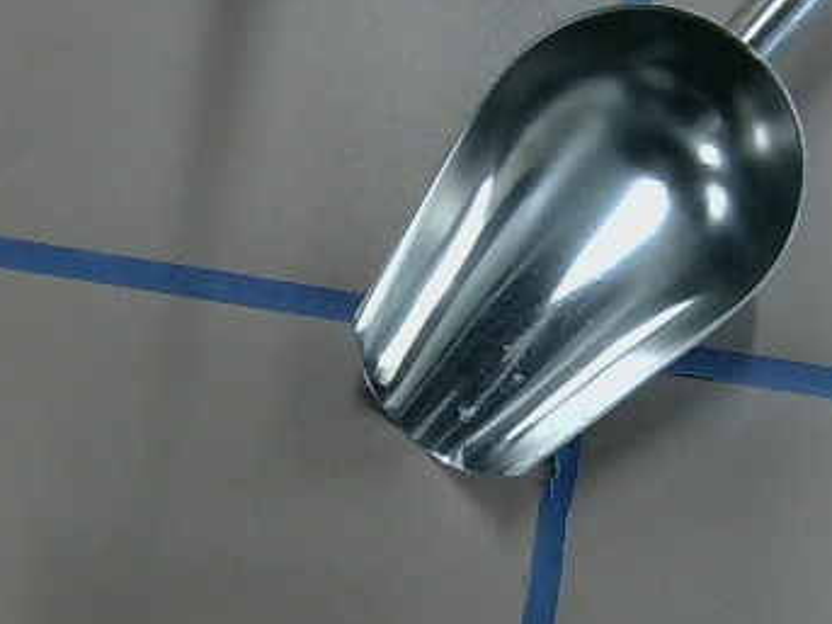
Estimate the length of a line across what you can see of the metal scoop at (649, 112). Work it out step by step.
Real span ≈ 8.9 cm
Endpoints: (540, 40), (796, 211)
Span in pixels = √((796 − 540)² + (211 − 40)²) = 308 px
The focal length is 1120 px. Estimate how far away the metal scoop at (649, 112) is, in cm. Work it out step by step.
Depth = focal length × real span ÷ span in pixels = 1120 × 8.9 ÷ 308 = 32.4 cm
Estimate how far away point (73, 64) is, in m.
0.370
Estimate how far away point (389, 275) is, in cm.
33.9
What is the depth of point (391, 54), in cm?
36.9
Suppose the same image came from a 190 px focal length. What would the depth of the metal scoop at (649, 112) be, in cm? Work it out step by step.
Depth = focal length × real span ÷ span in pixels = 190 × 8.9 ÷ 308 = 5.5 cm
